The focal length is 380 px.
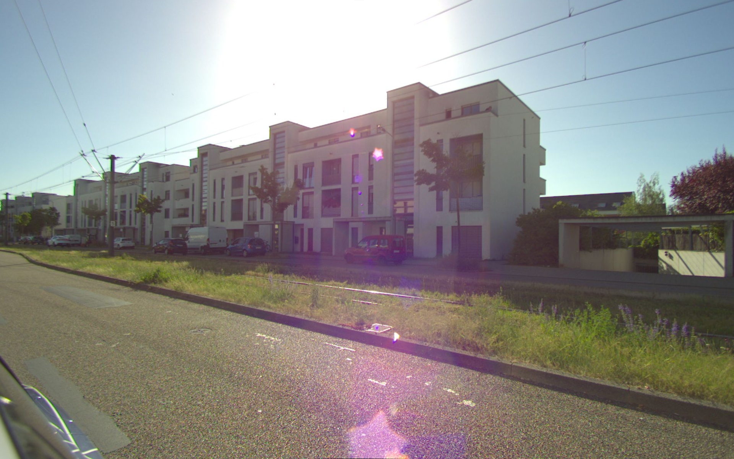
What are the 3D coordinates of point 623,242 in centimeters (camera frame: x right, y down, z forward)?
(2200, 115, 3199)

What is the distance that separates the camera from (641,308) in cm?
793

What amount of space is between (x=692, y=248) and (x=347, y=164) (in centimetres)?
2493

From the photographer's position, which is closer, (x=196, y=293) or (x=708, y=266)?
(x=196, y=293)

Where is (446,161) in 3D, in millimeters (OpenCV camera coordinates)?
(4188, -3167, 18771)

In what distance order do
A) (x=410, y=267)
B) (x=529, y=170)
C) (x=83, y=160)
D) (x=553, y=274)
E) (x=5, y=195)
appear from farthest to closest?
(x=5, y=195) → (x=529, y=170) → (x=83, y=160) → (x=410, y=267) → (x=553, y=274)

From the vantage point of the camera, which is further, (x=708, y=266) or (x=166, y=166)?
(x=166, y=166)

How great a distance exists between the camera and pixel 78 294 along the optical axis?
956cm

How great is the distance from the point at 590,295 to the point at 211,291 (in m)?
9.61

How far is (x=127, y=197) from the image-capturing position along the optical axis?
65.3m

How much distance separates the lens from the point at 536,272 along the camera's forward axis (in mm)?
18048

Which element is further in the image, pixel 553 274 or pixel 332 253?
pixel 332 253

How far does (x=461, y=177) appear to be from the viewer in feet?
63.3

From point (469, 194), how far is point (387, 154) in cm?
732

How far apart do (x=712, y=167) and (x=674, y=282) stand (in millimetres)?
12846

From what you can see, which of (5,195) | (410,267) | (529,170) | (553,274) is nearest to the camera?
(553,274)

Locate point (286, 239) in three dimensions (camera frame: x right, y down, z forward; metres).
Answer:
(-6.87, 0.98, 35.08)

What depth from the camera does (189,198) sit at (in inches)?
2172

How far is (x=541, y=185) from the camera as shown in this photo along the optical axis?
1385 inches

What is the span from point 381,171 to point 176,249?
17.9 meters

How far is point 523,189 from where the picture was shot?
1222 inches

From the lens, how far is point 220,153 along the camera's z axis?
4990 cm

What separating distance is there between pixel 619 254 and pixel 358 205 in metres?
21.3
